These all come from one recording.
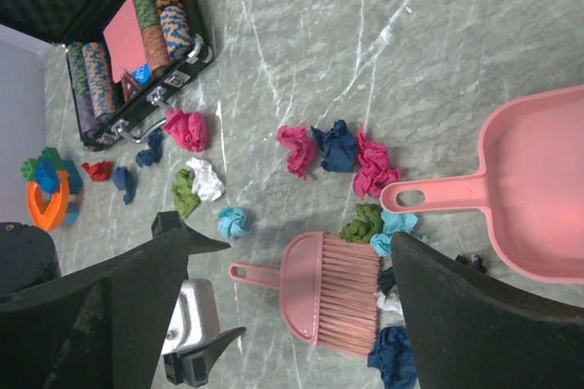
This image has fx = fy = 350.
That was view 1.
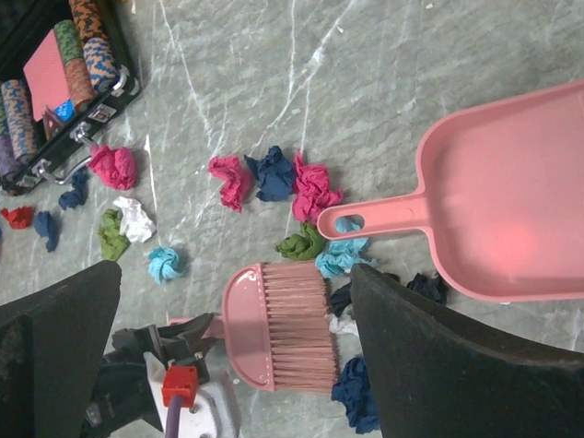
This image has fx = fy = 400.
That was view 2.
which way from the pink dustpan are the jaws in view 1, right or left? Left
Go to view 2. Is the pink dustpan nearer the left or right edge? Right
